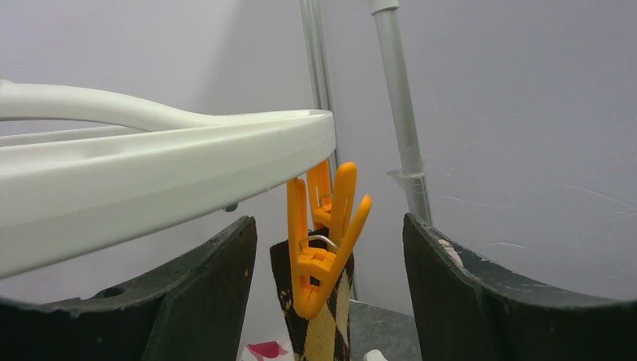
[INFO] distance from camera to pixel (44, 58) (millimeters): 442
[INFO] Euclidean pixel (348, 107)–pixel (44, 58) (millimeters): 500
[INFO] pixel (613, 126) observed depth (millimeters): 456
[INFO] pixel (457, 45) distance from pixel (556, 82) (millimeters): 161
